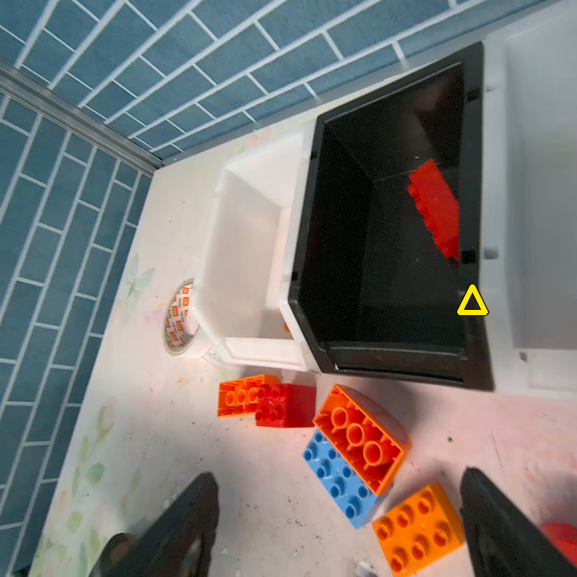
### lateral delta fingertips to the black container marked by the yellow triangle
Right: 0.067 m

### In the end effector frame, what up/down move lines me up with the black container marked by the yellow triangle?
Up: 0.018 m

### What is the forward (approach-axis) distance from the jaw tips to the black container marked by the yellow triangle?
0.077 m

